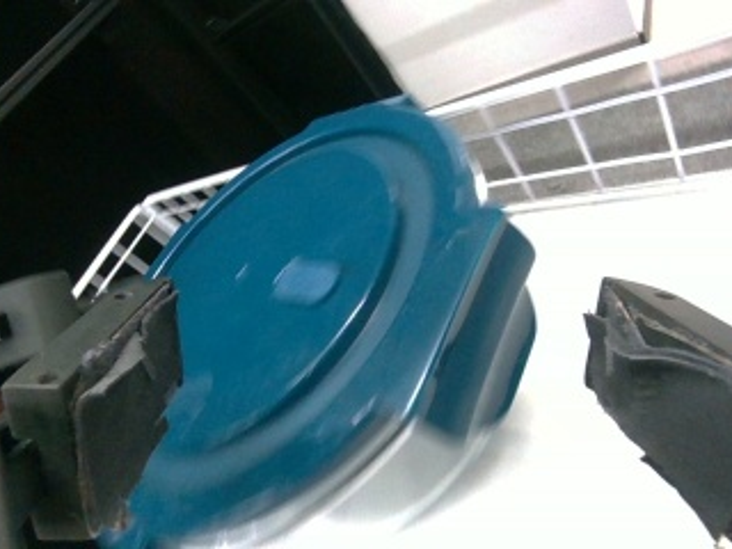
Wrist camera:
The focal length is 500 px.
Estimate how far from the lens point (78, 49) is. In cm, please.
95.7
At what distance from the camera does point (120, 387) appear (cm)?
7.2
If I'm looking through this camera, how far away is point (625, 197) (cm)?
40.8
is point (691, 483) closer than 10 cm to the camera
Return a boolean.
True
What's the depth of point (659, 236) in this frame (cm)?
37.4
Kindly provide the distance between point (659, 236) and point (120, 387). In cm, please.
39.5
